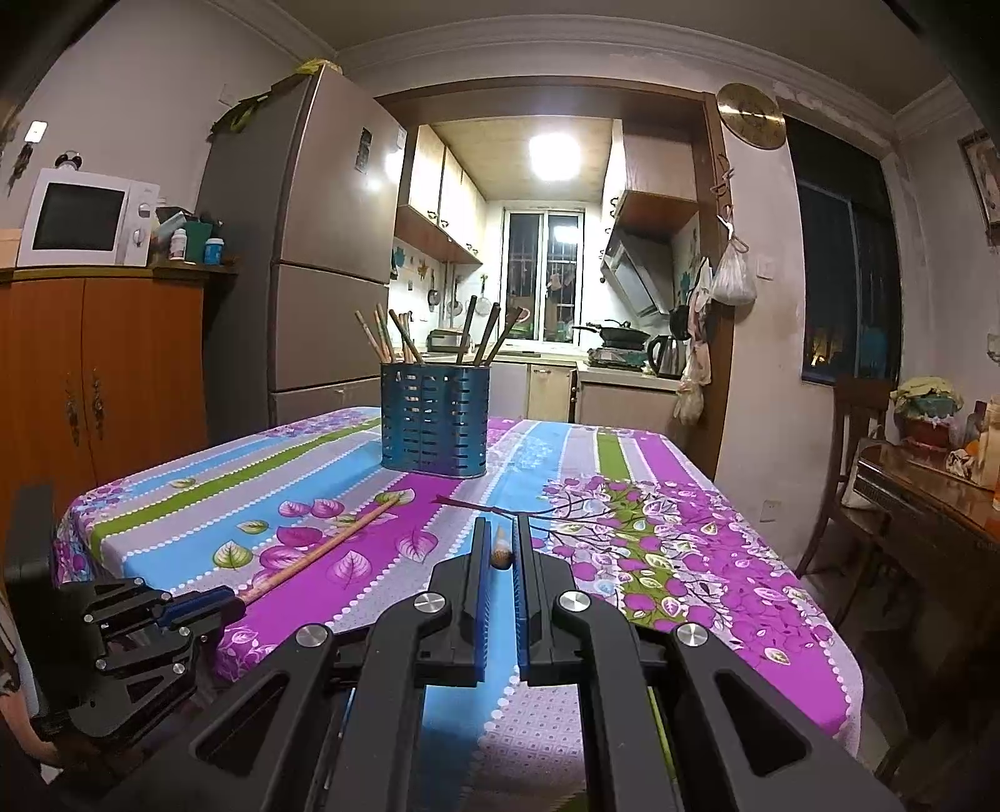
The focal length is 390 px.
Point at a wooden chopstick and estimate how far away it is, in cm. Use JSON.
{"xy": [255, 593], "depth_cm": 20.7}
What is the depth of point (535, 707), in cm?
14.8
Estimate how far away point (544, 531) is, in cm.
34.3
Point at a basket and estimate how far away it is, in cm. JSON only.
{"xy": [432, 404], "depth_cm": 46.7}
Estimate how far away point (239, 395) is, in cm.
93.5
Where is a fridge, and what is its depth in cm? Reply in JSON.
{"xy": [304, 187], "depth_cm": 81.6}
